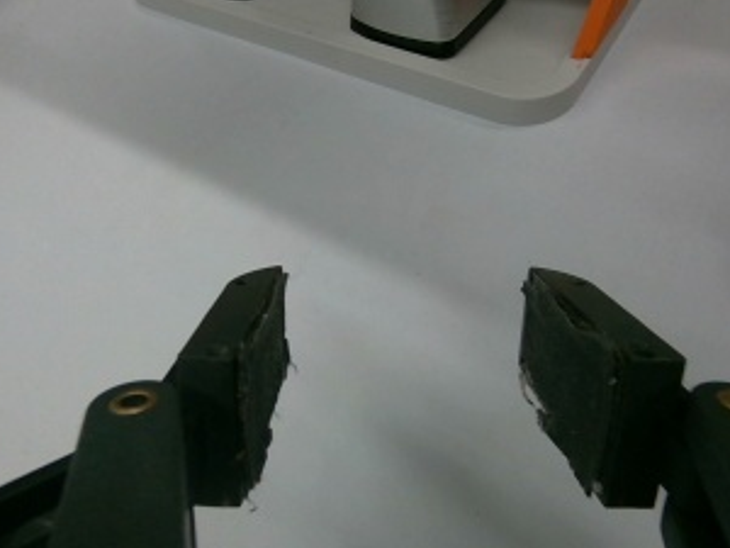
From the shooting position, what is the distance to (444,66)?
20.0 cm

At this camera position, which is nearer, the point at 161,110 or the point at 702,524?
the point at 702,524

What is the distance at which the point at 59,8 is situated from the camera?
28.1 centimetres

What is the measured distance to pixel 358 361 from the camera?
0.154 metres

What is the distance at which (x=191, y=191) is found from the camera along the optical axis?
19.7 cm

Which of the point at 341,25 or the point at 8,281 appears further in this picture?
the point at 341,25

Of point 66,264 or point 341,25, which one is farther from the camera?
point 341,25

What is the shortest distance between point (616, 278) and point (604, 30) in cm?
9.5

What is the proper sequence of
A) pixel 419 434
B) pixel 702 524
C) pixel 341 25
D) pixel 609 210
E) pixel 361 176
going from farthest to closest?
pixel 341 25
pixel 361 176
pixel 609 210
pixel 419 434
pixel 702 524

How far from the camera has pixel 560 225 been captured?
0.556ft

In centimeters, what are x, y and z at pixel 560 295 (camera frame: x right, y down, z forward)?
(3.2, 0.4, 8.8)

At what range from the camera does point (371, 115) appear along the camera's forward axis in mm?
207

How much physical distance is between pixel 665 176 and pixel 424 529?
13.5 cm

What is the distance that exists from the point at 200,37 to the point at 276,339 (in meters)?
0.210

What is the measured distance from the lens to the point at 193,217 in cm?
19.0

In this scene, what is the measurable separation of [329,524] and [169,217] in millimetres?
120

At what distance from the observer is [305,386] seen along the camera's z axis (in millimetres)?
151

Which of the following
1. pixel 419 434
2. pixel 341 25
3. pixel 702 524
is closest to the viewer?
pixel 702 524

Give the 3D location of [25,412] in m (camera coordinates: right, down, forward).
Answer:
(-0.103, 0.042, 0.157)

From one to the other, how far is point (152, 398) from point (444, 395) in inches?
3.66

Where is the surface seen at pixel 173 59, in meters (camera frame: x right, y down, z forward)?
(-0.089, -0.100, 0.243)

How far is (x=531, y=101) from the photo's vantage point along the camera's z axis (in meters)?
0.186

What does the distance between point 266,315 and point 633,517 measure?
0.101 m
